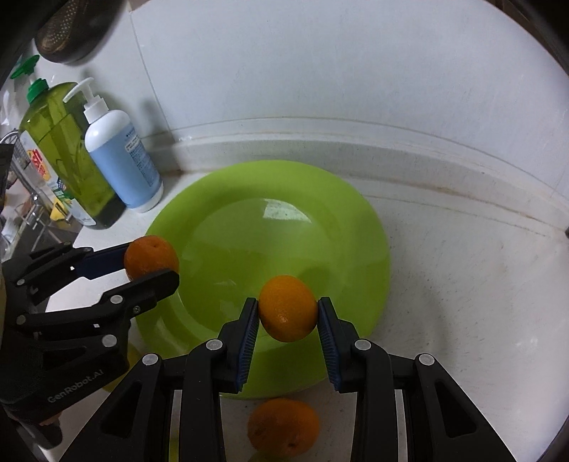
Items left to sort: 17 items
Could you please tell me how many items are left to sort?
There are 17 items left to sort.
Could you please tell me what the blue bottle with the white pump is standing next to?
A green pump bottle
From this vantage point, how far off is pixel <195, 100> (mm)? Roughly is fine.
192 mm
Pixel <358, 346> or pixel <428, 213>: which one is farther away from the camera?
pixel <428, 213>
Which of the white counter located at <462, 284> and pixel <354, 114> is at the greater distance from the camera?
pixel <354, 114>
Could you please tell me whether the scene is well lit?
Yes, the scene is bright enough to see the objects clearly.
closer to camera: pixel <184, 316> or pixel <166, 232>?
pixel <184, 316>
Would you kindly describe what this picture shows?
Black gripper fingers are reaching over a green plate and several orange round items on a white counter, with two pump bottles in the corner.
